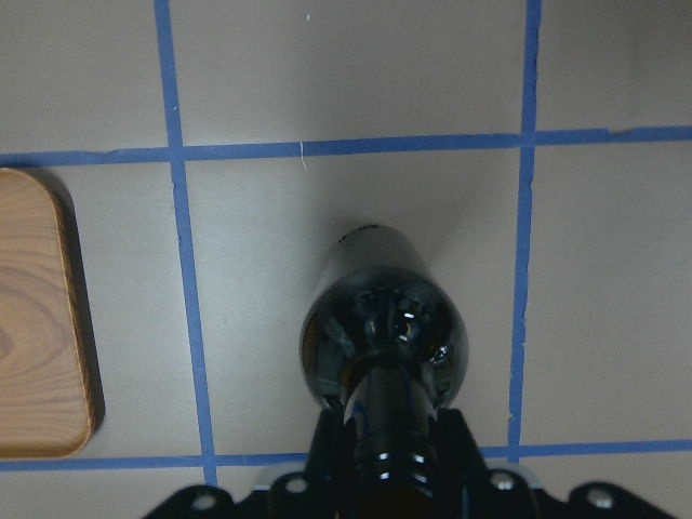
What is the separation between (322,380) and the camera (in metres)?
0.196

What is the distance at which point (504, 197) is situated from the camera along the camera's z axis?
13.78 inches

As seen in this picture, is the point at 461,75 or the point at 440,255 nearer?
the point at 461,75

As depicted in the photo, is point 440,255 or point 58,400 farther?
point 58,400

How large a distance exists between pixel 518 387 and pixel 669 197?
17.3 centimetres

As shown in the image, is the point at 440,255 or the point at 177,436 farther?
the point at 177,436

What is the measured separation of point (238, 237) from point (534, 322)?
226 millimetres

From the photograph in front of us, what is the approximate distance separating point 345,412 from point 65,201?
0.968 ft

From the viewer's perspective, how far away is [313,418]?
0.390 m

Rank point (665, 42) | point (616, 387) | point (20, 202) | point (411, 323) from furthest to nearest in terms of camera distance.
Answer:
point (616, 387) > point (20, 202) > point (665, 42) > point (411, 323)

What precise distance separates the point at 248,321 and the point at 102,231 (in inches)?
4.82

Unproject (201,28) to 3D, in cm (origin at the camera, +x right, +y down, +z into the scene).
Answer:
(-9.8, -15.1, 32.8)

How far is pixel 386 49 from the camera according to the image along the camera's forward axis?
0.330 metres

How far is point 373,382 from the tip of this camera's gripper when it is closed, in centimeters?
1.9

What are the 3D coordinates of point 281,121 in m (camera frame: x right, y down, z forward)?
(-0.047, -0.093, 0.341)

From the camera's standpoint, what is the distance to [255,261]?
0.362 metres

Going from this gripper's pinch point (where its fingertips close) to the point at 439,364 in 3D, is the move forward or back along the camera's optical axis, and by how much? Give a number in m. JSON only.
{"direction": "forward", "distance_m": 0.032}

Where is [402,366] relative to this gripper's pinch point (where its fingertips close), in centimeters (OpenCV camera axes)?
(0.6, -2.1, 1.4)

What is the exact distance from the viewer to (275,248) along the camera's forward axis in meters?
0.360

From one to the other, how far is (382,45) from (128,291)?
0.250m

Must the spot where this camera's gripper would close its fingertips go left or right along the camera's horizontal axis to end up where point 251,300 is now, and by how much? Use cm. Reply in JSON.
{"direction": "left", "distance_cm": 8.5}

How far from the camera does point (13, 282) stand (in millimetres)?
366

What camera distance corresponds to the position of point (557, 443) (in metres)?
0.391

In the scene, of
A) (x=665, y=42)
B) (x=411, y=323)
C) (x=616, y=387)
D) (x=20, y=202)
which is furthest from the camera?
(x=616, y=387)

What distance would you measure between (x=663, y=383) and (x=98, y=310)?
1.407 feet

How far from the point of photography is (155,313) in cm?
37.2

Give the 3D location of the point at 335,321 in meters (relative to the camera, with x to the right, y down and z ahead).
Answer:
(-0.006, 0.025, 0.198)
